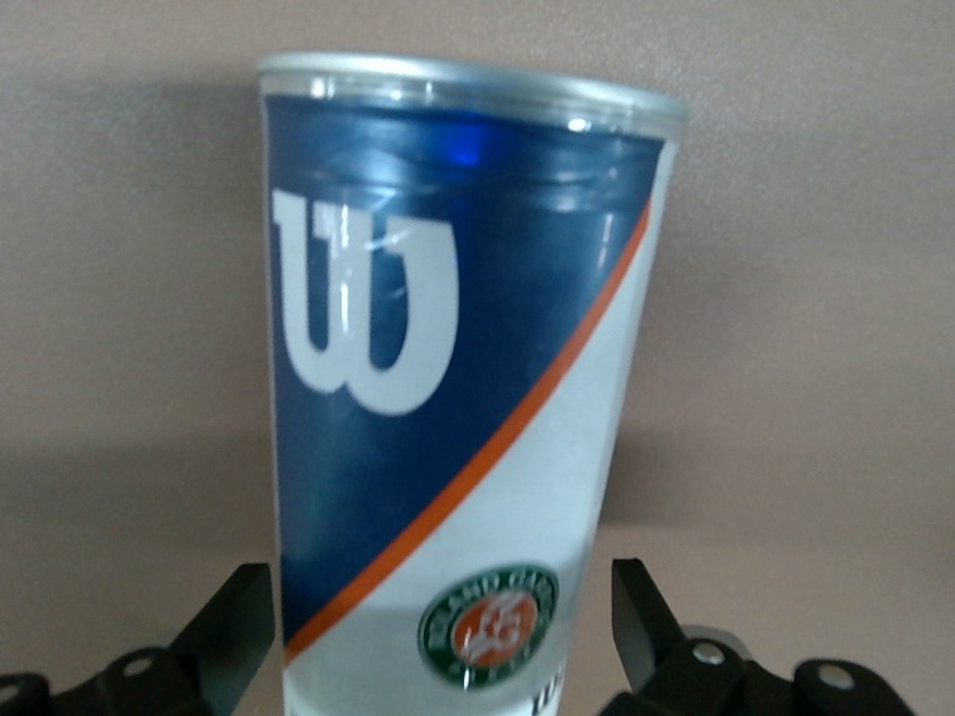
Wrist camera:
> Work out how the tool tip must move in its own frame to touch the can at (463,224).
1) right 0.8 cm, then down 8.8 cm, then back 6.9 cm
2) right 0.8 cm, then up 8.8 cm, then back 6.9 cm
2
